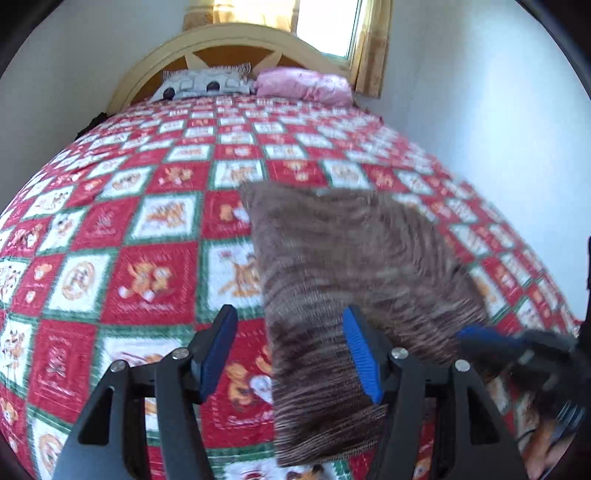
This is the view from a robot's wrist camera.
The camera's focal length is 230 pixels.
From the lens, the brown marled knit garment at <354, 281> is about 16 centimetres away.
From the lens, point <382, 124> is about 97 centimetres away.
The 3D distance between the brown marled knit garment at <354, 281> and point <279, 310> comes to 6 centimetres.
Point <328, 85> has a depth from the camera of 104 centimetres.
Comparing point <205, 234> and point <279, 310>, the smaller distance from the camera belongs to point <279, 310>.
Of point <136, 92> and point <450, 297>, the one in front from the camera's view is point <450, 297>.
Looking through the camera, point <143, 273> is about 19 centimetres away.
